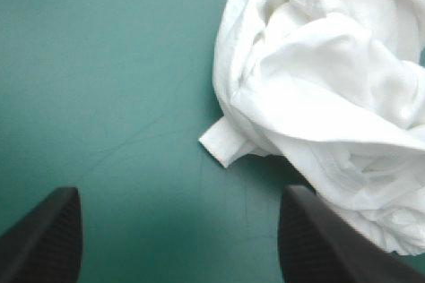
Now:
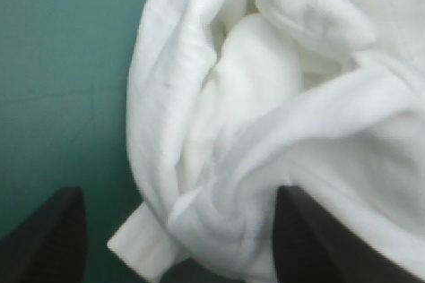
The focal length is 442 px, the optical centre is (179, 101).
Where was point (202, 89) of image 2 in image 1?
[254, 42]
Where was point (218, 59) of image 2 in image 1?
[265, 26]
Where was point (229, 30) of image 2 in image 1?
[273, 11]
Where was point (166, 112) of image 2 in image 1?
[234, 52]
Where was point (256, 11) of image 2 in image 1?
[288, 0]
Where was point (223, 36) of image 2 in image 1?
[270, 15]
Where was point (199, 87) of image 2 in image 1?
[253, 40]
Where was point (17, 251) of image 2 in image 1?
on the gripper
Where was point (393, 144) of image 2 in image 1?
[341, 54]
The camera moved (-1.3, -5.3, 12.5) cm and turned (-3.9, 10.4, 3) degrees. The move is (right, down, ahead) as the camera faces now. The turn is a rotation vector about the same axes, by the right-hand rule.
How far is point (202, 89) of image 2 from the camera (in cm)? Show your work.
Same point in image 1: (254, 42)
Lens distortion: small
Corrected for the turn = (254, 42) rotated by (3.9, -10.4, -3) degrees = (170, 10)
Disparity in y = 10 − 89 = -79 px
Pixels from centre = 10 − 101 = -91 px
Depth = (focal length × move down − pixels from centre × move ahead) / disparity = (442 × (-5.3) − (-91) × 12.5) / (-79) = (-2342.6 − (-1137.5)) / (-79) = -1205.1 / (-79) = 15.3 cm
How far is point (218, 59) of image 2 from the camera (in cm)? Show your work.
Same point in image 1: (265, 26)
Lens distortion: small
Corrected for the turn = (265, 26) rotated by (3.9, -10.4, -3) degrees = (180, -6)
Disparity in y = -6 − 59 = -65 px
Pixels from centre = -6 − 101 = -107 px
Depth = (focal length × move down − pixels from centre × move ahead) / disparity = (442 × (-5.3) − (-107) × 12.5) / (-65) = (-2342.6 − (-1337.5)) / (-65) = -1005.1 / (-65) = 15.5 cm
